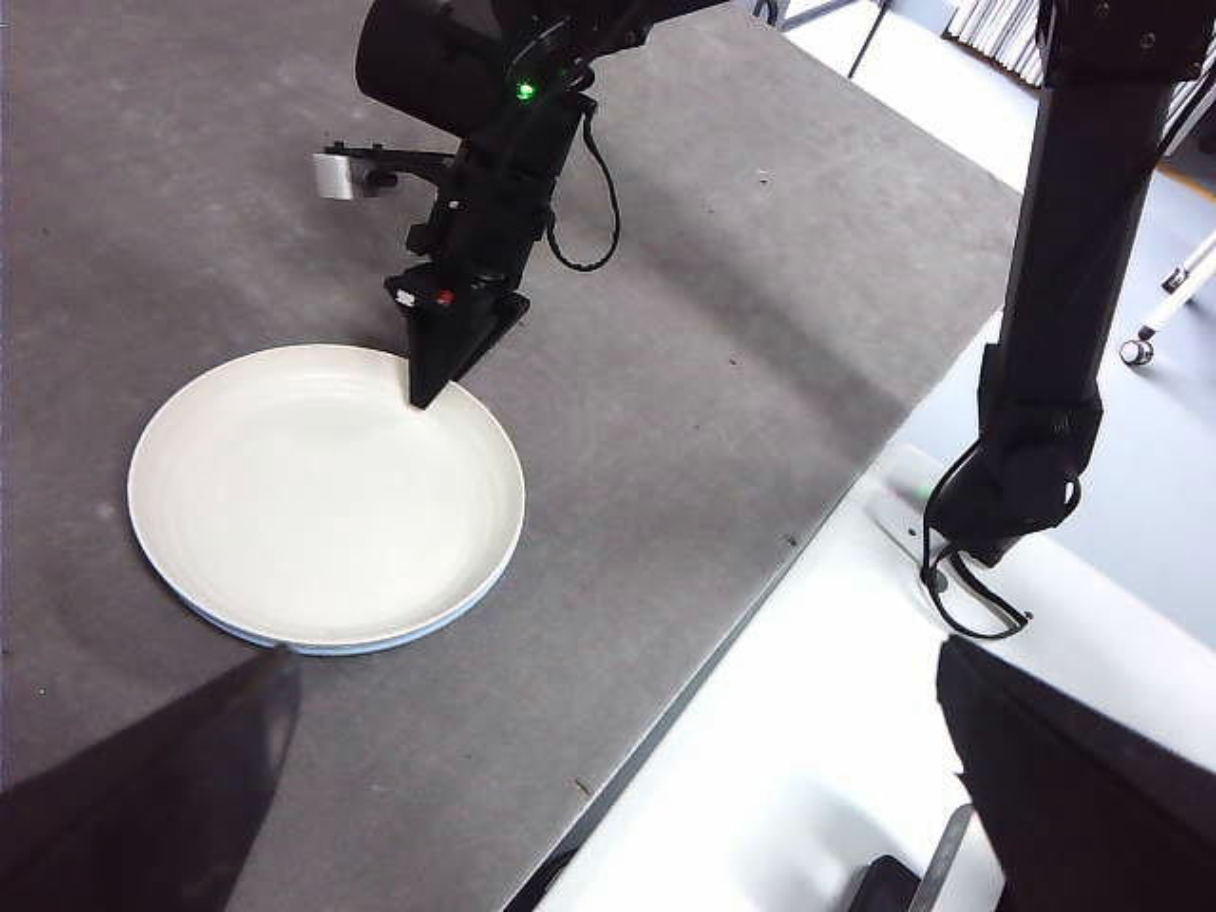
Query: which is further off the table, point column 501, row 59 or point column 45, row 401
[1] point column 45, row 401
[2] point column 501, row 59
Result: 2
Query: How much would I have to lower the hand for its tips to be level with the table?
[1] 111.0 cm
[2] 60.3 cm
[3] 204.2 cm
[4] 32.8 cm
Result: 4
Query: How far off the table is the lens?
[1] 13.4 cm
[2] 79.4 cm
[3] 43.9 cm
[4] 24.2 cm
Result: 3
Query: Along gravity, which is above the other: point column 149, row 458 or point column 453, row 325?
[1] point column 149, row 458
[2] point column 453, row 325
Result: 2
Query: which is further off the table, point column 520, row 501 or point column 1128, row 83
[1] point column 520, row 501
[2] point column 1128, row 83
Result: 2
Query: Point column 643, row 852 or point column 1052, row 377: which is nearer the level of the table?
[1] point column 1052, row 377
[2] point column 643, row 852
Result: 2
